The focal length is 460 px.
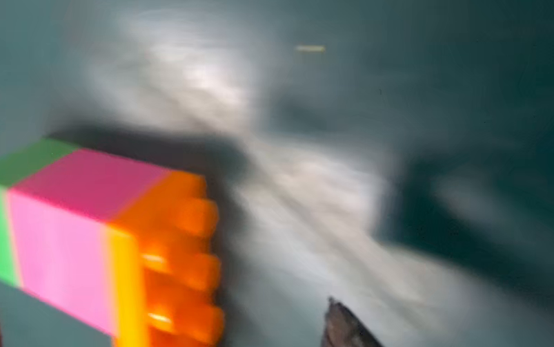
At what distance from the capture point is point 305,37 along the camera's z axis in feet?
0.36

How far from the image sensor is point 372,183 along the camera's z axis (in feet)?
0.39

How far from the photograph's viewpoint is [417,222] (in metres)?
0.12

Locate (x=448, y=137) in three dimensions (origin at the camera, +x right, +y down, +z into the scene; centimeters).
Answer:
(3.3, -0.8, 11.0)

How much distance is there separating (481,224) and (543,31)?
38mm

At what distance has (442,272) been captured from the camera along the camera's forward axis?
4.84 inches

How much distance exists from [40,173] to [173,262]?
46mm

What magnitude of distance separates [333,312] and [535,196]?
44 millimetres

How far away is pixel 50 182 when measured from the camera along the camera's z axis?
0.12m

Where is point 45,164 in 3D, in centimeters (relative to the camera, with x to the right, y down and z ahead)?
(-6.9, -0.1, 13.0)

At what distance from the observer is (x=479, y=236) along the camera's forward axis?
0.12 meters

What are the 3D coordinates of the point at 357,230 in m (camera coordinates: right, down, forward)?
(0.017, 0.011, 0.126)

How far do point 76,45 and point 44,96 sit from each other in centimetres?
2.4

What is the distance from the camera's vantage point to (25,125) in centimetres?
14.7

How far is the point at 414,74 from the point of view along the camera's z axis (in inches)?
4.19

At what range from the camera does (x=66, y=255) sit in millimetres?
120

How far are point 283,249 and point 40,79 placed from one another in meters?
0.09

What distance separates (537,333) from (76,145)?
0.12 metres
